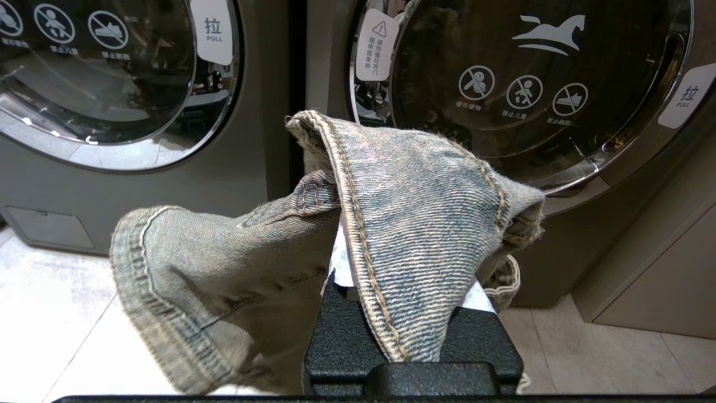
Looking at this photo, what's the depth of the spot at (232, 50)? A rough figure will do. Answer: 553 mm
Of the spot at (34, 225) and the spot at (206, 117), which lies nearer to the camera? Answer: The spot at (206, 117)
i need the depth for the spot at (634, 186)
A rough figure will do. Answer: 684 mm
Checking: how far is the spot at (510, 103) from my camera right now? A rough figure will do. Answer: 570 mm
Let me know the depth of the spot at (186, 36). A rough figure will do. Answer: 546 mm
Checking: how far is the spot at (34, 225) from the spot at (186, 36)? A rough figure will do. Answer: 630 mm
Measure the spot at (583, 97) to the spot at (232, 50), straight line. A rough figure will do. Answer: 552 mm
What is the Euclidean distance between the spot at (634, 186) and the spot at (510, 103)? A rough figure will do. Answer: 334 mm
